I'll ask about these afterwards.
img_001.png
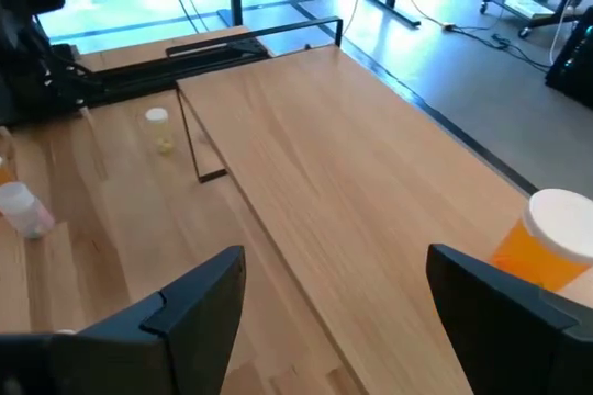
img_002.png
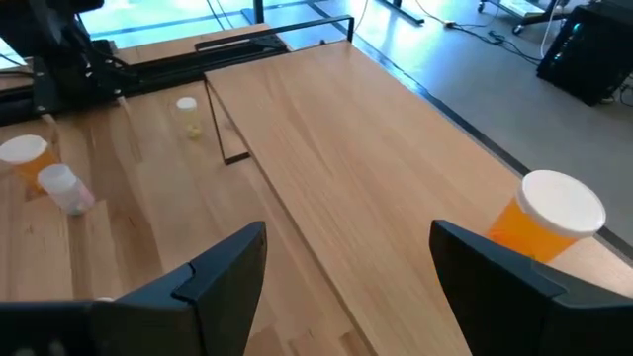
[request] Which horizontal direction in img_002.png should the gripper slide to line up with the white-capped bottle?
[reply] left
